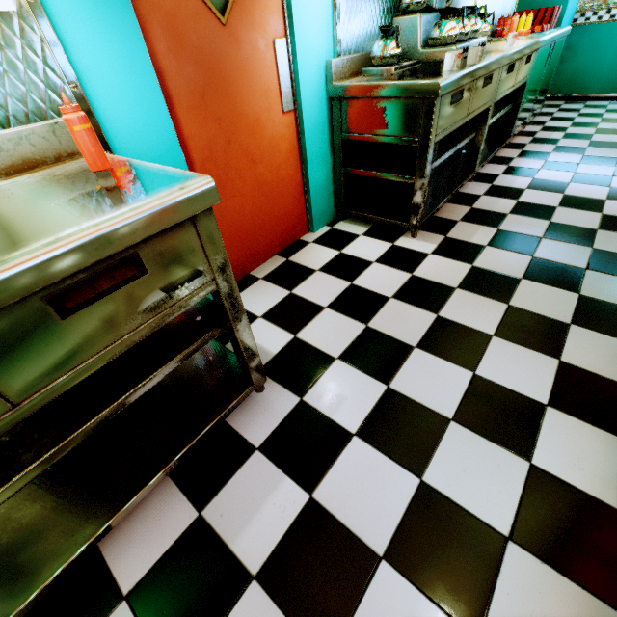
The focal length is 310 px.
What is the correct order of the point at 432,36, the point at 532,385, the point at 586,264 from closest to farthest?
the point at 532,385, the point at 586,264, the point at 432,36

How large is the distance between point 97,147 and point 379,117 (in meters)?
1.99

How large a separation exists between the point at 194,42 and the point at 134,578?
8.23 feet

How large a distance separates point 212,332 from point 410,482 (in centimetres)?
106

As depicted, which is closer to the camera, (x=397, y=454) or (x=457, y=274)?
(x=397, y=454)

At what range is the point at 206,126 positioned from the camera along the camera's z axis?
189 centimetres

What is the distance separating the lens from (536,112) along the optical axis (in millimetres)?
5047

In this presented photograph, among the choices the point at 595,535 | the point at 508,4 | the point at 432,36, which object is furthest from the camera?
the point at 508,4

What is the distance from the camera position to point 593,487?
1223 mm

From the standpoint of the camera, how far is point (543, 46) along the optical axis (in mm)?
3814

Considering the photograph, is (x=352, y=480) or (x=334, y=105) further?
(x=334, y=105)

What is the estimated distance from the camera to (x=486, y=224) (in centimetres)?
282

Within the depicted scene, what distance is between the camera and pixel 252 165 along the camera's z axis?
88.5 inches

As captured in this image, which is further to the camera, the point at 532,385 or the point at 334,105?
the point at 334,105

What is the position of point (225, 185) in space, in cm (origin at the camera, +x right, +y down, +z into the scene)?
(-58, -85, 213)

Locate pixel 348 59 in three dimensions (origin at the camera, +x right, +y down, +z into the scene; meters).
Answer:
(0.32, -1.97, 2.44)

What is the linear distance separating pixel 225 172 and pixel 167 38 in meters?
0.71

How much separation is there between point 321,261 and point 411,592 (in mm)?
2107

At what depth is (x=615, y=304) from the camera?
6.34 feet

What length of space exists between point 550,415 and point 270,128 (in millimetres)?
2444

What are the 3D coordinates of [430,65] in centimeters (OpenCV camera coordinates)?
(106, -212, 269)

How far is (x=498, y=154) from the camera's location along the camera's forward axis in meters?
4.13

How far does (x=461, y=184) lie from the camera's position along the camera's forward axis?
10.5 ft
